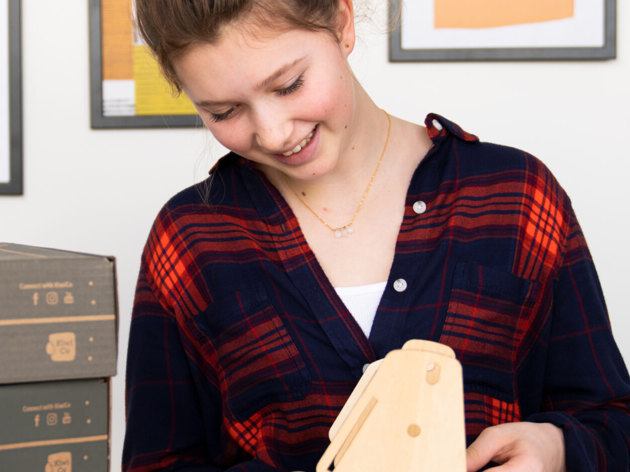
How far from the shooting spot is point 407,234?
4.21ft

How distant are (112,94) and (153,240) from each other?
75cm

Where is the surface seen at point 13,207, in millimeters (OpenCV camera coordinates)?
(-647, -60, 2057)

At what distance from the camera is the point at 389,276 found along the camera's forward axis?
1251 mm

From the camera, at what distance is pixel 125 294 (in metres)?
2.06

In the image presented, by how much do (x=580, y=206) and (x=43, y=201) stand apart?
115 cm

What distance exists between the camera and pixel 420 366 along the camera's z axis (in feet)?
2.88

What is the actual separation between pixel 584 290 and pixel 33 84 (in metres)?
1.27

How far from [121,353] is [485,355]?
44.6 inches

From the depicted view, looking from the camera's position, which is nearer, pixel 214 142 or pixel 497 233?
pixel 497 233

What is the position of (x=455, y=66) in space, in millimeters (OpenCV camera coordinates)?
(299, -362, 2040)

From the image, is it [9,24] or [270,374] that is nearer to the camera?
[270,374]

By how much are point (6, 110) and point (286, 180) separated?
2.99 feet

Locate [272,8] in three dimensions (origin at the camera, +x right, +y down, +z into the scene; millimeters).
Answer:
(-50, -273, 1145)

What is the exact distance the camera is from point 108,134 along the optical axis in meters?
2.05

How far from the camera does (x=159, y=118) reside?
6.70ft

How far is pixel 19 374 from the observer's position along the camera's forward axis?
83 cm

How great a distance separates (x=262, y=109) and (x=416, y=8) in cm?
99

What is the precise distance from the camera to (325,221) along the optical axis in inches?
52.9

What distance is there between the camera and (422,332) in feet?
4.06

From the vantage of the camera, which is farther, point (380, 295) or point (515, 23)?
point (515, 23)
